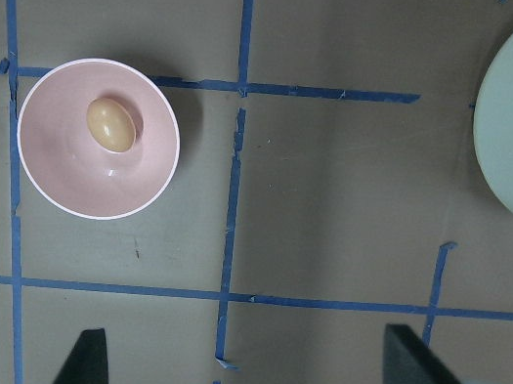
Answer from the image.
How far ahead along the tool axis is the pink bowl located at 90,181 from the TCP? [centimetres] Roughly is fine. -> about 32 centimetres
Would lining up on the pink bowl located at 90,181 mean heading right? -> no
